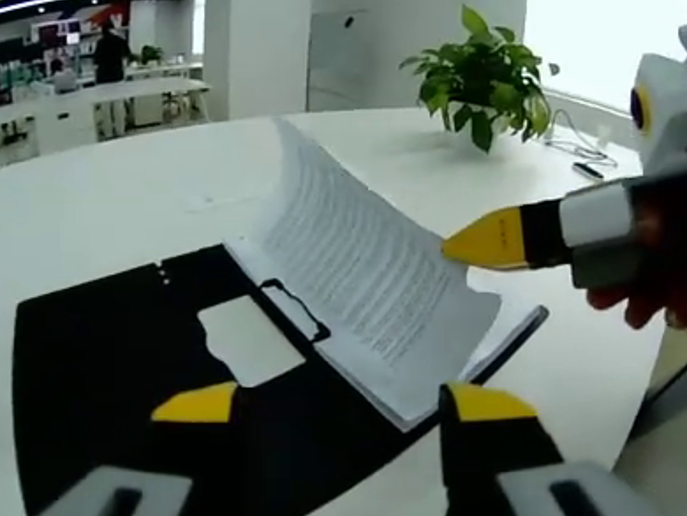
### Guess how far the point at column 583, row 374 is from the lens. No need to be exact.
about 0.28 m

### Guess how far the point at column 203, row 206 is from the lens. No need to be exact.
about 0.53 m

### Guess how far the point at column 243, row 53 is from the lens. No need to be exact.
about 2.45 m

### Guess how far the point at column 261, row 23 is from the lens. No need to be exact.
about 2.40 m

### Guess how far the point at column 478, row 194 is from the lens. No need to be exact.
about 0.64 m

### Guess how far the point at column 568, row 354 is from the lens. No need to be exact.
about 0.30 m

